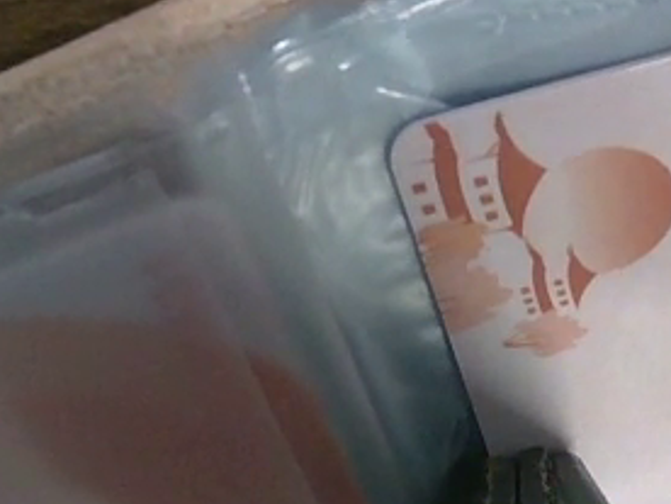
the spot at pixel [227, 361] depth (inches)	3
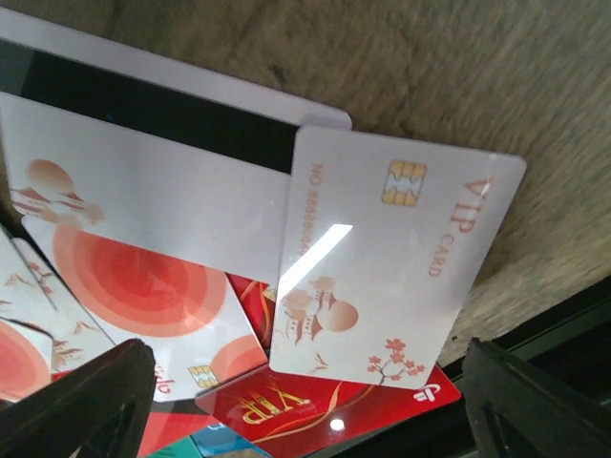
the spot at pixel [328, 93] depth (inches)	3
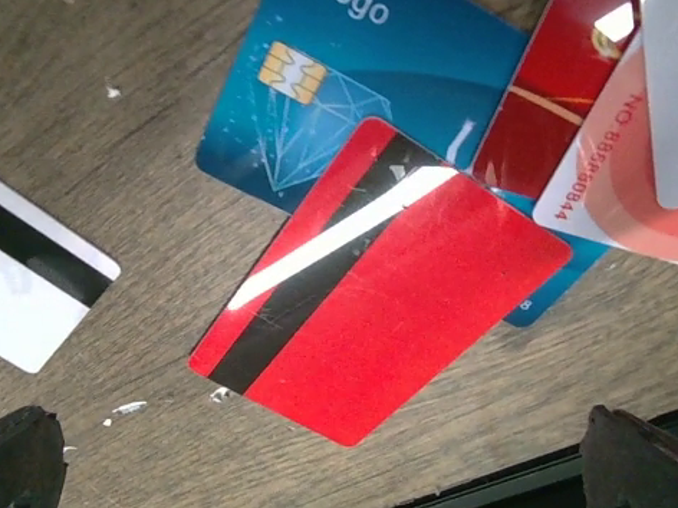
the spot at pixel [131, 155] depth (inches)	5
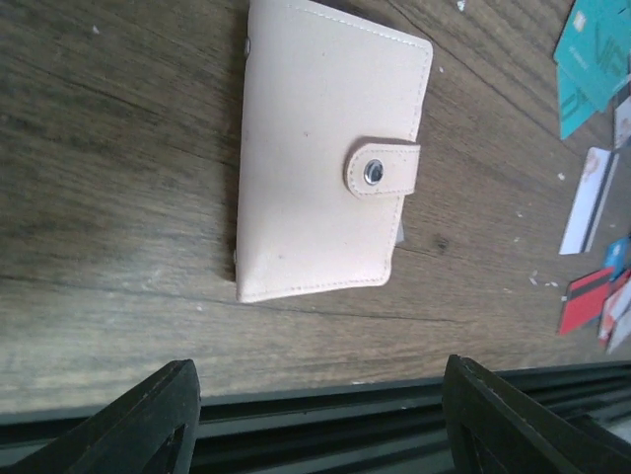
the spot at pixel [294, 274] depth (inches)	6
